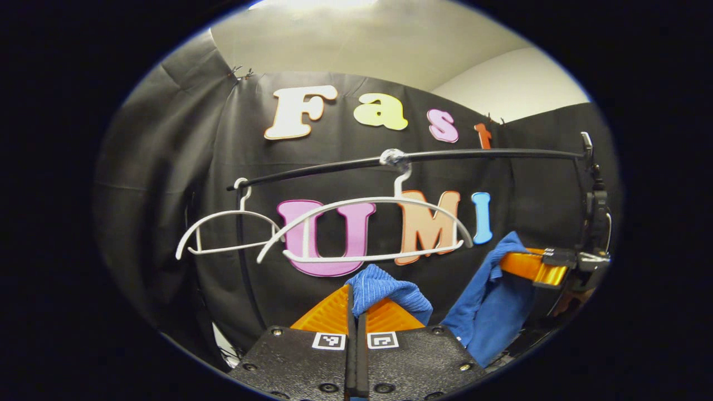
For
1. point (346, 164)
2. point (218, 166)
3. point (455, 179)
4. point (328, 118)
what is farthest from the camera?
point (455, 179)

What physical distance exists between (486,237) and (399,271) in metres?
0.490

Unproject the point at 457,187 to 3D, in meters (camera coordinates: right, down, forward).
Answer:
(0.429, -0.075, 0.665)

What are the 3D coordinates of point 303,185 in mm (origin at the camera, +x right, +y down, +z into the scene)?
(-166, -62, 541)

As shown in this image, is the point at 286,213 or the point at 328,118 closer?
the point at 286,213

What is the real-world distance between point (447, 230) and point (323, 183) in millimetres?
507

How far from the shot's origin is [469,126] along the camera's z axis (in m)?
0.742

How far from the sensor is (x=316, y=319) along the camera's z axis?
0.263 feet

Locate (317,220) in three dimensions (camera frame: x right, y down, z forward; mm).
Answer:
(-121, 61, 543)

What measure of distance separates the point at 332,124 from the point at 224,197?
476mm

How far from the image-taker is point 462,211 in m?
0.659

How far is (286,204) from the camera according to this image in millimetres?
519

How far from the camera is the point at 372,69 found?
1339 mm

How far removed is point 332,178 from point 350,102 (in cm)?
39.0

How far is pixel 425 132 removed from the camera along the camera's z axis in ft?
2.182

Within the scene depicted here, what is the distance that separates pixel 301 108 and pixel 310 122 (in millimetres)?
91

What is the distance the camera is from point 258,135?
528mm

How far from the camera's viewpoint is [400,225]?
1.921ft

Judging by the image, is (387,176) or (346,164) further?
(387,176)

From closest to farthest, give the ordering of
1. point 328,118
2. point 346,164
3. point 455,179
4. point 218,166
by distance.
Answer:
point 346,164 < point 218,166 < point 328,118 < point 455,179

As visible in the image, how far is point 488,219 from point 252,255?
100.2 cm

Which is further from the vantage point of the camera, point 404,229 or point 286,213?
point 404,229

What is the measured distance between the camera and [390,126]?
24.76 inches
